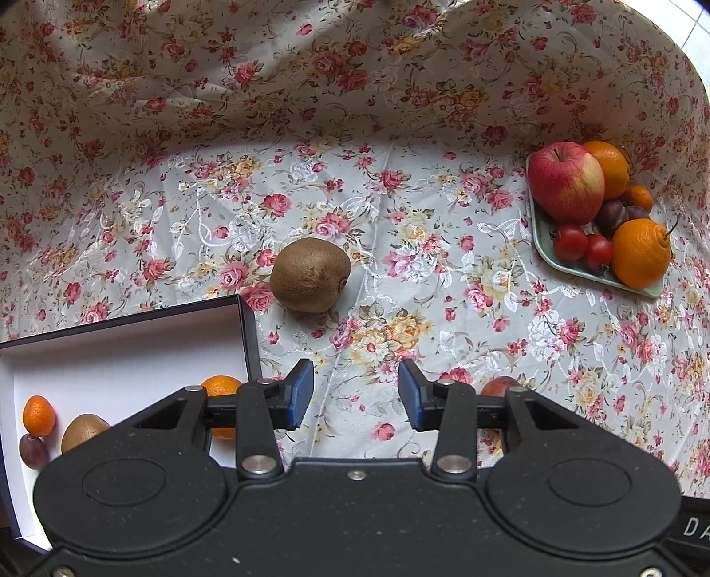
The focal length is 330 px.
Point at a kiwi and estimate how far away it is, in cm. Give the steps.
Position in the image: (311, 271)
Endpoints: (295, 310), (323, 240)
Size in the image = √((323 − 295)² + (310 − 240)²) = 75 px
Actual size ≈ 5.1 cm
Distance = focal length × actual size / size in the image = 330 × 5.1 / 75 = 22.4 cm
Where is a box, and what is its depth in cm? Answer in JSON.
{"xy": [109, 369], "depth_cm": 21.1}
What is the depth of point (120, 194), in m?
0.280
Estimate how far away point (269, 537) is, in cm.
4.1
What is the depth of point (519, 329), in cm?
23.6
